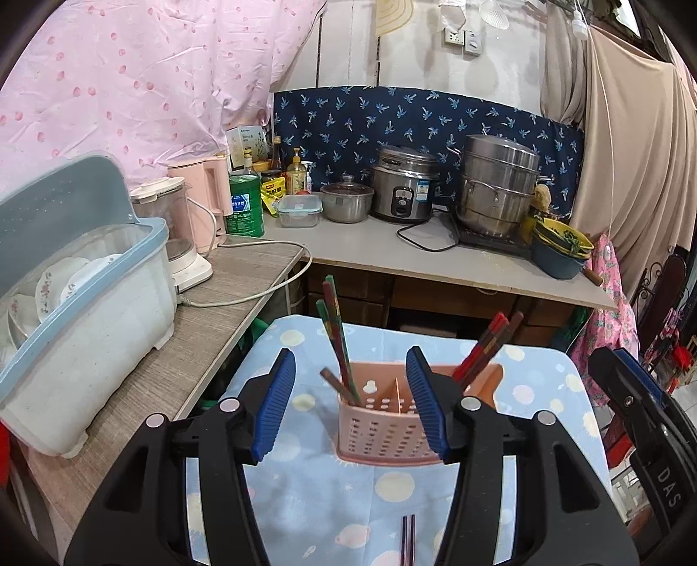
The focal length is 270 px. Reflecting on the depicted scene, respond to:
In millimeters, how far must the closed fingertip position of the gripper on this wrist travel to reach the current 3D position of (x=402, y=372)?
171

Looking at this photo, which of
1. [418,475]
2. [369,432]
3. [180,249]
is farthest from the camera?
[180,249]

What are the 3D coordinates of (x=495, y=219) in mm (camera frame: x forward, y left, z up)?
(751, -466, 201)

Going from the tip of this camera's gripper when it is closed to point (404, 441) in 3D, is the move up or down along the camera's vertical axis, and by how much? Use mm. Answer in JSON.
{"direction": "down", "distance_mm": 140}

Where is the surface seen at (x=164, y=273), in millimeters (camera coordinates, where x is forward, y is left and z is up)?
(321, 268, 13)

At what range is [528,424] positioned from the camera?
6.3cm

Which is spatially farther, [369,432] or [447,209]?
[447,209]

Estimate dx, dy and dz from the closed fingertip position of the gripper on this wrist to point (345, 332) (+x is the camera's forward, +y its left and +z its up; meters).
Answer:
(0.382, 0.008, -0.062)

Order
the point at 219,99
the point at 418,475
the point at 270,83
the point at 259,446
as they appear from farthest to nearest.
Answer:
the point at 270,83 → the point at 219,99 → the point at 418,475 → the point at 259,446

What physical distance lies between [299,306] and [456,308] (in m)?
0.53

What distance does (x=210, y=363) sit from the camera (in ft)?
1.14

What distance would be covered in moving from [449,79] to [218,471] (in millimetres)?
1354

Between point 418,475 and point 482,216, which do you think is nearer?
point 418,475

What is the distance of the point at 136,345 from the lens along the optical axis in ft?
0.91

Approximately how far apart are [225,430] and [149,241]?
316mm

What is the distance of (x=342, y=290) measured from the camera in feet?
2.84

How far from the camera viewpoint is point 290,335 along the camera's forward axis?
19.68 inches

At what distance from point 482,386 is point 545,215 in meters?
0.86

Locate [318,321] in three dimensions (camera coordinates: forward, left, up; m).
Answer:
(0.540, 0.063, -0.080)

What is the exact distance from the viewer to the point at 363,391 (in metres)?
0.29

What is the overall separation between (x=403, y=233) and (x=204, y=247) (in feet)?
1.97

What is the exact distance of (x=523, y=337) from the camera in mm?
830

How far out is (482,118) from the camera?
0.86 meters

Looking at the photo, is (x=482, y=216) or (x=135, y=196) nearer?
(x=135, y=196)

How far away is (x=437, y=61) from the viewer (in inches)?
33.29

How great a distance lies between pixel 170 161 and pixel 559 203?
1.43 m

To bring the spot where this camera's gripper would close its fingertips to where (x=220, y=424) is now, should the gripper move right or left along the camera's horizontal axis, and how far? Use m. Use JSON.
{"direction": "left", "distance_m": 0.038}
